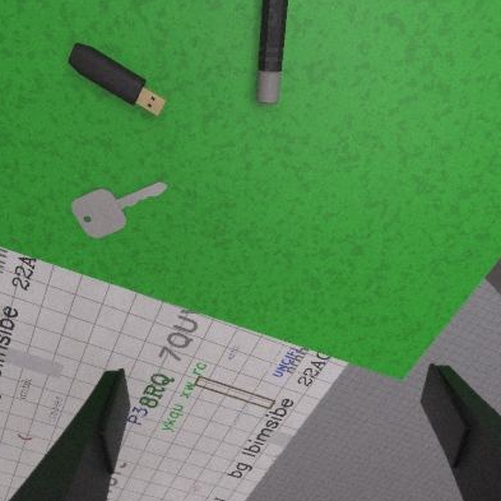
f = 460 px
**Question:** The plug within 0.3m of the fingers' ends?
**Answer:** Yep.

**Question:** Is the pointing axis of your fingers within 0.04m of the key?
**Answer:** Nope.

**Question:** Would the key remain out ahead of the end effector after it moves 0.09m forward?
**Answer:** Yep.

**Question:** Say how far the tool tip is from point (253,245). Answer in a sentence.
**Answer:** Point (253,245) sits 0.149m from the gripper's fingertips.

